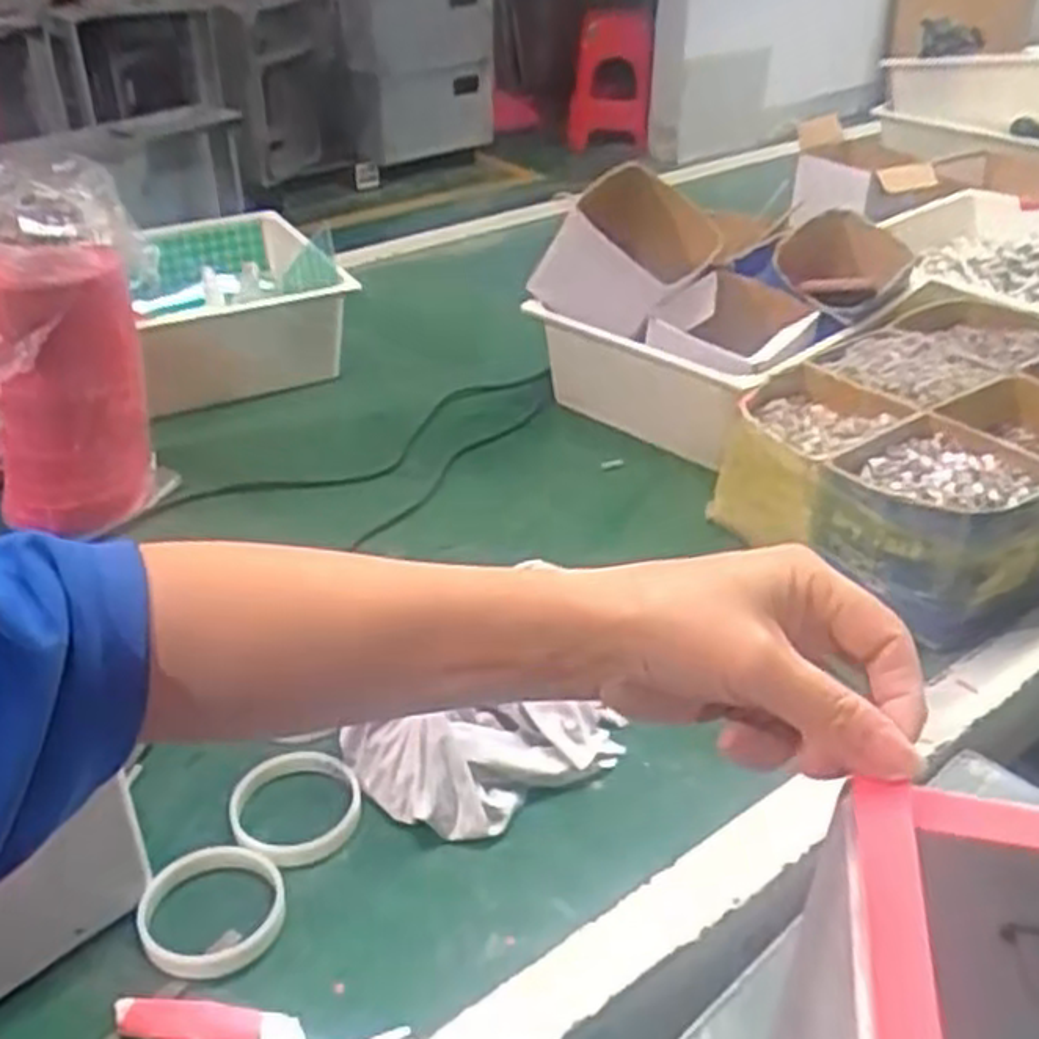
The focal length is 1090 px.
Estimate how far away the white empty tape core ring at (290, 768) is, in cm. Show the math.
Opposite edges: (227, 809), (362, 809)
Actual size ≈ 8.9 cm
Apparent size = 362 - 227 = 135 px
Distance = focal length × actual size / apparent size = 1090 × 8.9 / 135 = 71.9 cm
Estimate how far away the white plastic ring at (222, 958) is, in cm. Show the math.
Opposite edges: (136, 913), (286, 913)
Actual size ≈ 8.9 cm
Apparent size = 286 - 136 = 150 px
Distance = focal length × actual size / apparent size = 1090 × 8.9 / 150 = 64.7 cm
